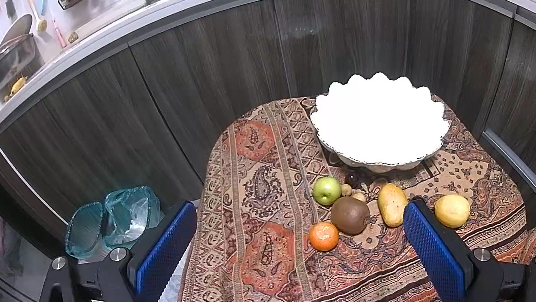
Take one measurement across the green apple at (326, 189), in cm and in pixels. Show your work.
Actual size ~ 5.1 cm
Endpoints: (315, 201), (337, 179)
Apparent size = sqrt((337 - 315)**2 + (201 - 179)**2) = 31 px
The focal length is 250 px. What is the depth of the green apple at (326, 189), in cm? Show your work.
Distance = focal length * actual size / apparent size = 250 * 5.1 / 31 = 41.1 cm
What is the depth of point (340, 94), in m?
0.579
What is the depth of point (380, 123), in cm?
55.1
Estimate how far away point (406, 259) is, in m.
0.320
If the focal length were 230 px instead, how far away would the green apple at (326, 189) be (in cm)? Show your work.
Distance = focal length * actual size / apparent size = 230 * 5.1 / 31 = 37.8 cm
